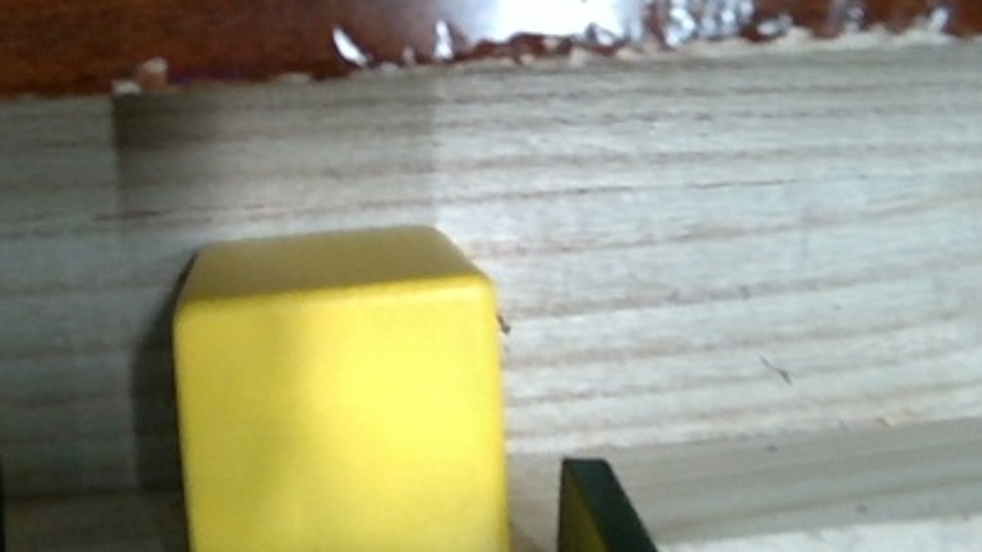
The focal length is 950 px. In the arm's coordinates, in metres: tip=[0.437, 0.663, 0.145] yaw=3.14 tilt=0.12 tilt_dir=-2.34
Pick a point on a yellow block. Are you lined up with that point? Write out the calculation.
Yellow block: pixel (340, 408)
Where the gripper would land: (289, 481)
Error right in the picture ≈ 0.008 m
Error up in the picture ≈ 0.018 m
Picture right, in the arm's axes = (cos(yaw), sin(yaw)) = (cos(3.14), sin(3.14)) = (-1.000, 0.002)
Picture up, in the arm's axes = (-sin(yaw), cos(yaw)) = (-0.002, -1.000)
Move = error right × picture right + error up × picture up = 0.008 × (-1.000, 0.002) + 0.018 × (-0.002, -1.000) = (-0.008, -0.018) m
New position = tip + move = (0.437, 0.663) + (-0.008, -0.018) = (0.429, 0.645) m
Distance to move = √((-0.008)² + (-0.018)²) = 0.01970 m
Lined up (within 0.02 m)? 0.01970 < 0.02, so yes
